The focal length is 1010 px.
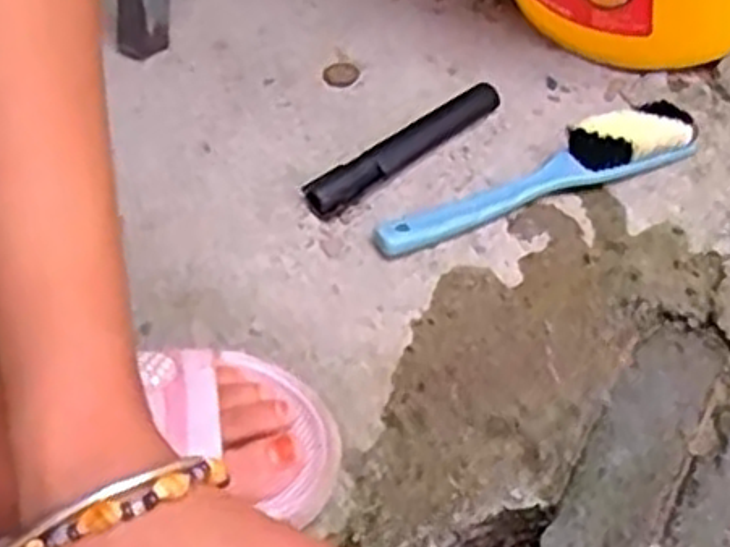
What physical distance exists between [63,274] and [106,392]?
0.037 meters

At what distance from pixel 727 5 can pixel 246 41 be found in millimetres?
379

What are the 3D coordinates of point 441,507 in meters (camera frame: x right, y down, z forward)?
(0.039, 0.115, 0.515)

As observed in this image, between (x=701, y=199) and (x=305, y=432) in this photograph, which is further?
(x=701, y=199)

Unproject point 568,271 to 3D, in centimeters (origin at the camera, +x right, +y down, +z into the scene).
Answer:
(12.5, -0.1, 61.0)

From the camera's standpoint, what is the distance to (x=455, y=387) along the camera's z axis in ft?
1.826

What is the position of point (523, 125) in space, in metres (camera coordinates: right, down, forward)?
(0.112, -0.104, 0.701)

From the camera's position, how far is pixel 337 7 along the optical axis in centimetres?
79.7

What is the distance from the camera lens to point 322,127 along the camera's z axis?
70.2 cm

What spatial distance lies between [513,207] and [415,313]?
10.1cm

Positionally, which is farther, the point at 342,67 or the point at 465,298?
the point at 342,67

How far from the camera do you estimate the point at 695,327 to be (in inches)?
22.78

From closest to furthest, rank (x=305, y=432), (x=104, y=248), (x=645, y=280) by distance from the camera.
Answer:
(x=104, y=248) → (x=305, y=432) → (x=645, y=280)

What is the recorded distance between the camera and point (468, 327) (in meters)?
0.585

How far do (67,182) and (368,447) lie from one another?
256 millimetres

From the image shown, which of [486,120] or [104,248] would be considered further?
[486,120]

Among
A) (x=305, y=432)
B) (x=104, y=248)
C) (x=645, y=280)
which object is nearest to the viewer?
(x=104, y=248)

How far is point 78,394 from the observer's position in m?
0.302

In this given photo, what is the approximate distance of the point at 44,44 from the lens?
331mm

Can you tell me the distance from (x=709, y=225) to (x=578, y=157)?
0.096 meters

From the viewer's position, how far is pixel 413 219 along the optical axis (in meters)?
0.625

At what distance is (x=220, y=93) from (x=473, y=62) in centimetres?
18.2

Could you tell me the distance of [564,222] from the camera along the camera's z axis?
2.082 ft
